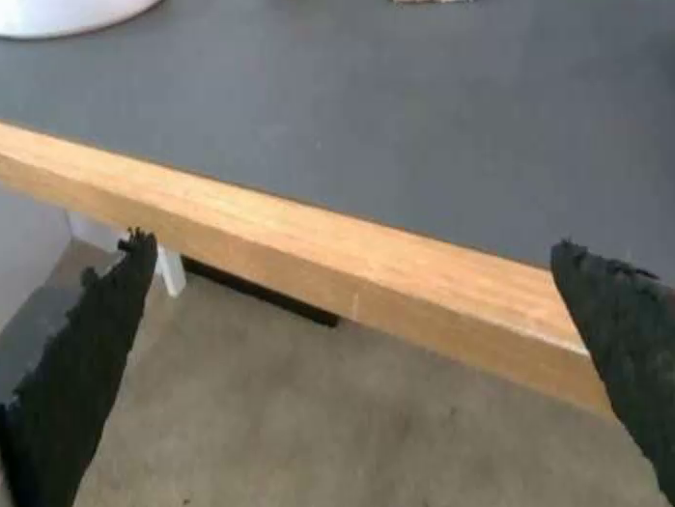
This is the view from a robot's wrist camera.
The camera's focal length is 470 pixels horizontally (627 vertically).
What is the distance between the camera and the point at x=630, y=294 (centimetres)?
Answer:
9.8
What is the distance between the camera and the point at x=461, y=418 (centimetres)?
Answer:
101.3
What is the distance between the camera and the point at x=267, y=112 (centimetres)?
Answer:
31.4
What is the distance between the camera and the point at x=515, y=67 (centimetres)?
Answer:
34.6
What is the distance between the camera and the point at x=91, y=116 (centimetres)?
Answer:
32.0
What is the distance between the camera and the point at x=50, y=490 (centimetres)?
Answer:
7.9
